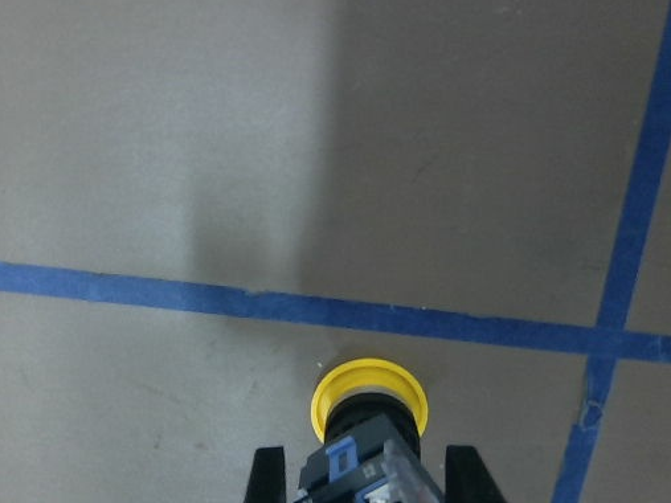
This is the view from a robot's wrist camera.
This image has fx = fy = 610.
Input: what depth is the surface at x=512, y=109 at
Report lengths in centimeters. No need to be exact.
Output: 19 cm
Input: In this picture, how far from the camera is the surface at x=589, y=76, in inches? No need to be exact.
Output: 7 in
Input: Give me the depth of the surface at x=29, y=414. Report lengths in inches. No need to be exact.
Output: 8 in
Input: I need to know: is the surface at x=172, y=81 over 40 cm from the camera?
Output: Nope
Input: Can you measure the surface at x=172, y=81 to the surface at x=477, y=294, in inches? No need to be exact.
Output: 5 in
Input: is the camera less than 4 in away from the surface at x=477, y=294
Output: Nope
